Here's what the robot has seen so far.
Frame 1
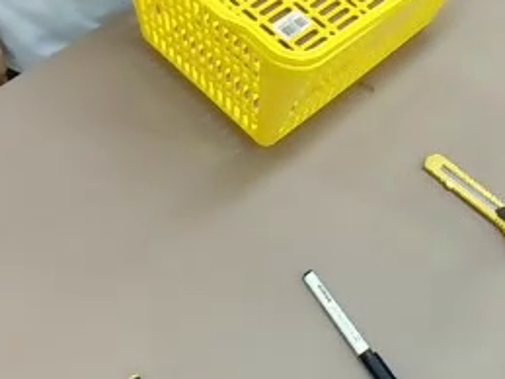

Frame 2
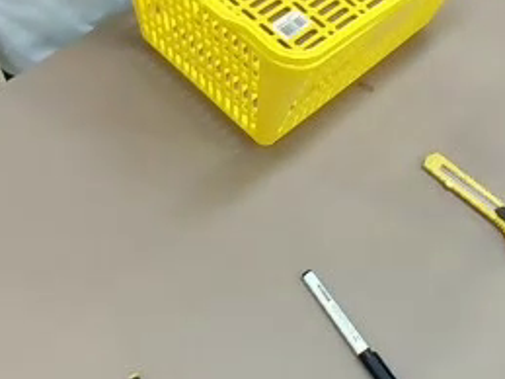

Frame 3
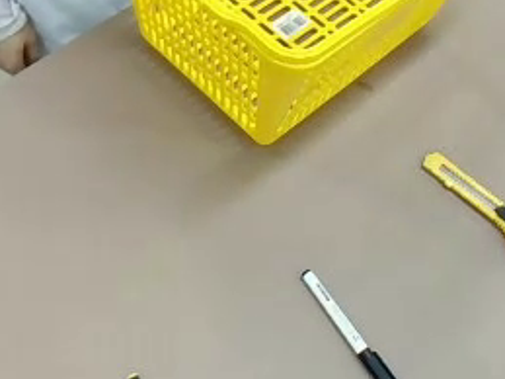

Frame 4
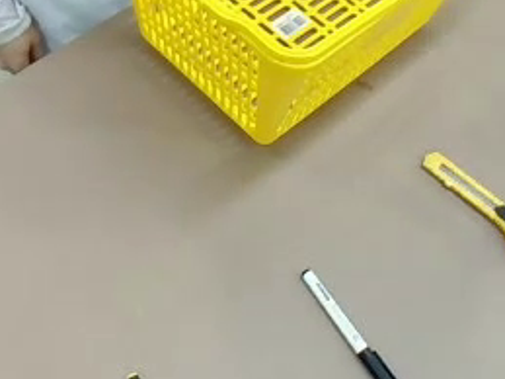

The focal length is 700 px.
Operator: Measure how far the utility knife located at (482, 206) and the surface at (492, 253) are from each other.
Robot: 4.9 cm.
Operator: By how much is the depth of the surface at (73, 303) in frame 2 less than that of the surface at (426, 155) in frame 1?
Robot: 11.8 cm.
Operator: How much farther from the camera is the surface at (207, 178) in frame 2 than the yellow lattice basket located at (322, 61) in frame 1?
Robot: 13.1 cm.
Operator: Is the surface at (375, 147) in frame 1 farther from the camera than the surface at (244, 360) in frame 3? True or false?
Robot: True.
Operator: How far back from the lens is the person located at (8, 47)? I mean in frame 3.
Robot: 92.5 cm.
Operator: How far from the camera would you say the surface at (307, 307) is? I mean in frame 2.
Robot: 62.0 cm.
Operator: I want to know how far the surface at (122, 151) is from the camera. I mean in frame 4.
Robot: 67.0 cm.
